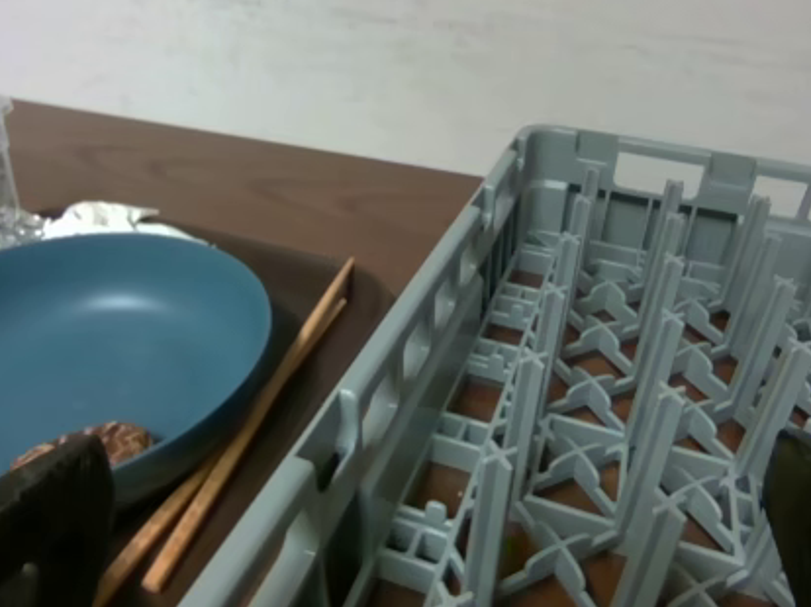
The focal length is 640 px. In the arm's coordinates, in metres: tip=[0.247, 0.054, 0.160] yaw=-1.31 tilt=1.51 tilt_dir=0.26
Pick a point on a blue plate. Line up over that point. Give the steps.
Blue plate: at (63, 335)
Going straight down, the gripper lands: below the image
Gap right in the image: about -0.217 m
Gap up in the image: about 0.232 m
Image right, in the arm's axes = (cos(yaw), sin(yaw)) = (cos(-1.31), sin(-1.31)) = (0.258, -0.966)
Image up, in the arm's axes = (-sin(yaw), cos(yaw)) = (0.966, 0.258)
Move = gap right * image right + gap up * image up = -0.217 * (0.258, -0.966) + 0.232 * (0.966, 0.258) = (0.168, 0.269) m
Goal = tip + move = (0.247, 0.054) + (0.168, 0.269) = (0.415, 0.323) m
Length of the move = sqrt(0.168^2 + 0.269^2) = 0.317 m
Lined up already (within 0.02 m)? 0.317 >= 0.02, so no
